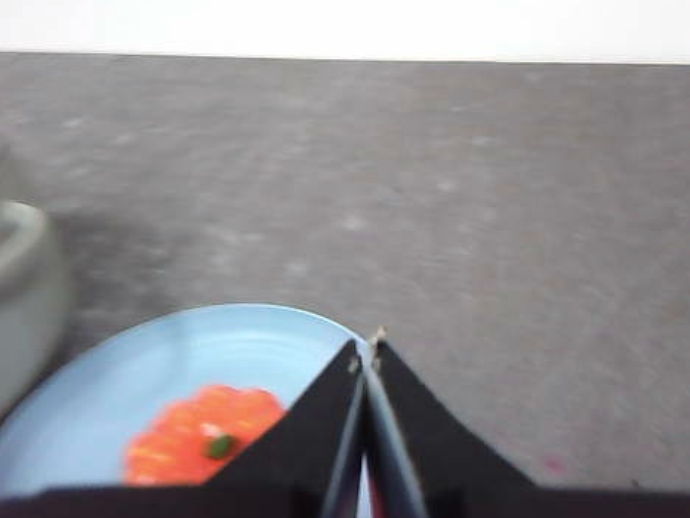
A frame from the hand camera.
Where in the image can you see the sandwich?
No sandwich visible.
